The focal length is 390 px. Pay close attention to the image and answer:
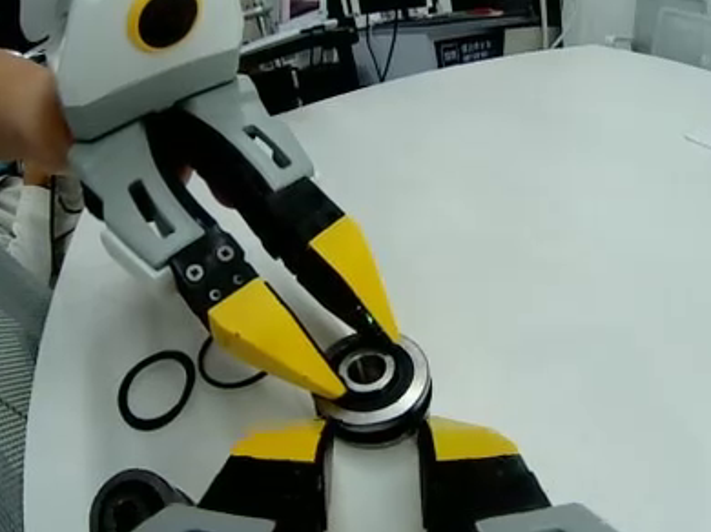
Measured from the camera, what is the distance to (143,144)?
12.2 cm

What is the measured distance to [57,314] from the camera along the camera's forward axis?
22.8cm

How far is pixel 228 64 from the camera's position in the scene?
0.135 meters

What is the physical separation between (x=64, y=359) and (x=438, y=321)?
0.222 m

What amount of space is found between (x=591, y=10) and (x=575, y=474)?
2567mm

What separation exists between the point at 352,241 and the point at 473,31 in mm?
2140

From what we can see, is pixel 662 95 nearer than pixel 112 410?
No

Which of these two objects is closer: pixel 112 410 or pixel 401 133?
pixel 112 410

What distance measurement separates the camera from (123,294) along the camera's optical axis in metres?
0.232

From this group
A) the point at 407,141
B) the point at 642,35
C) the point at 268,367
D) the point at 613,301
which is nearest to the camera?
the point at 268,367

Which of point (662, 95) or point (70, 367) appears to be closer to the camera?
point (70, 367)

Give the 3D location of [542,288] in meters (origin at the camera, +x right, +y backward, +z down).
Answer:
(0.088, -0.167, 0.012)

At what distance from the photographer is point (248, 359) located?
11.8 centimetres

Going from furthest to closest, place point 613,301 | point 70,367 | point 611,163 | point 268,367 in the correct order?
1. point 611,163
2. point 70,367
3. point 613,301
4. point 268,367

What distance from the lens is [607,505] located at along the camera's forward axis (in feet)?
0.277

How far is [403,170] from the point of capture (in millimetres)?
295

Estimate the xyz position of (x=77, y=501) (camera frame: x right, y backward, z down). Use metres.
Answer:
(-0.120, -0.111, 0.105)

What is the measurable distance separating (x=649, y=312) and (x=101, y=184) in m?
0.230

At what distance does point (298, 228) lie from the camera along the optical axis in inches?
5.24

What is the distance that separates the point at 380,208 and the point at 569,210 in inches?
4.86

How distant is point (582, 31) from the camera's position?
1751 mm

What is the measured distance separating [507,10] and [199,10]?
8.356ft

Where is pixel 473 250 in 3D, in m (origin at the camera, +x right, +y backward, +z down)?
(0.063, -0.200, -0.008)
